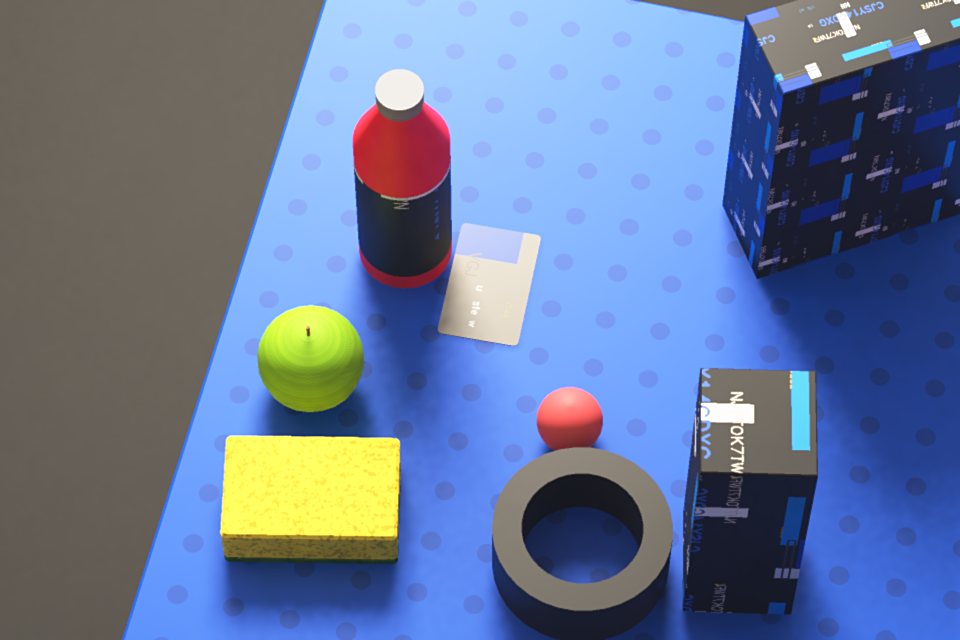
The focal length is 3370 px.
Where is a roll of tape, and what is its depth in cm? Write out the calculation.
Location: (588, 489)
Edge pixels: (492, 543), (671, 543)
Apparent span = 671 - 492 = 179 px
Real span ≈ 11.1 cm
Distance from the camera = focal length × real span / apparent span = 3370 × 11.1 / 179 = 209.0 cm
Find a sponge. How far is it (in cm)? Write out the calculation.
Location: (311, 500)
Edge pixels: (223, 498), (399, 501)
Apparent span = √((399 - 223)² + (501 - 498)²) = 176 px
Real span ≈ 11.1 cm
Distance from the camera = focal length × real span / apparent span = 3370 × 11.1 / 176 = 212.5 cm
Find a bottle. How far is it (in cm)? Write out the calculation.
Location: (403, 184)
Edge pixels: (355, 180), (450, 176)
Apparent span = √((450 - 355)² + (180 - 176)²) = 95 px
Real span ≈ 6.0 cm
Distance from the camera = focal length × real span / apparent span = 3370 × 6.0 / 95 = 212.8 cm
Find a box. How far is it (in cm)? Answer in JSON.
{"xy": [749, 489], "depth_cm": 196.4}
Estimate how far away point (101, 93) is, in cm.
304.3
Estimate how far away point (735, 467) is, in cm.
194.9
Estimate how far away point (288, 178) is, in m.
2.274
